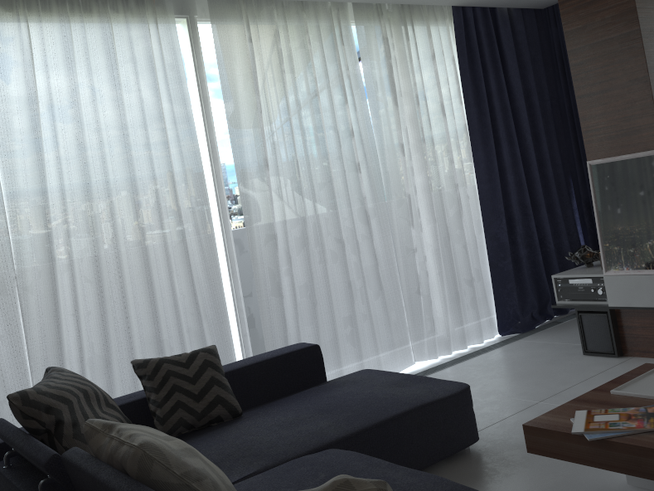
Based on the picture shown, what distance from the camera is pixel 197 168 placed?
430cm

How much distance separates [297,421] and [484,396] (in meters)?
1.43

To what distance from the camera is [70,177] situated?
3.93m

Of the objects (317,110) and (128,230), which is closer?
(128,230)

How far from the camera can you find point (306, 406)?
3402 millimetres

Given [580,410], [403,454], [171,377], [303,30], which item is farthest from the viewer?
[303,30]

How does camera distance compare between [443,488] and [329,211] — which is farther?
[329,211]

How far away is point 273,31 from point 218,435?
8.35 ft

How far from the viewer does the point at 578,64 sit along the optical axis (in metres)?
4.35

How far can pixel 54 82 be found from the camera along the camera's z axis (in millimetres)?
3899

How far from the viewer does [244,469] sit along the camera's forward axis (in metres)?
2.81

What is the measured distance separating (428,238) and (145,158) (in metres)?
2.13

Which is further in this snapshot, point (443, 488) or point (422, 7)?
point (422, 7)

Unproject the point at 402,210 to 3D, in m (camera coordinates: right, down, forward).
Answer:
(0.53, -0.25, 5.12)

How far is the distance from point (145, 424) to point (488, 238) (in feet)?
10.2

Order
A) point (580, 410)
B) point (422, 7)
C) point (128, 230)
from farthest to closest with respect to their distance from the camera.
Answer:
point (422, 7) > point (128, 230) > point (580, 410)

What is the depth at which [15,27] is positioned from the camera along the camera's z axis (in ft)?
12.4

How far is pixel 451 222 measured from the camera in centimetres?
542

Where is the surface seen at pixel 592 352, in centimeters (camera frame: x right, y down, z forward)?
(166, 66, 462)

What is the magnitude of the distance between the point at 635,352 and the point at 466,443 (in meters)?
1.64

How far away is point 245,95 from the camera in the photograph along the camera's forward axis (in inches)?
176

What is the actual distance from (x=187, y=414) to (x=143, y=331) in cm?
94

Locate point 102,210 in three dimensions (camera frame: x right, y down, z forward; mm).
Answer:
(-1216, -194, 4003)
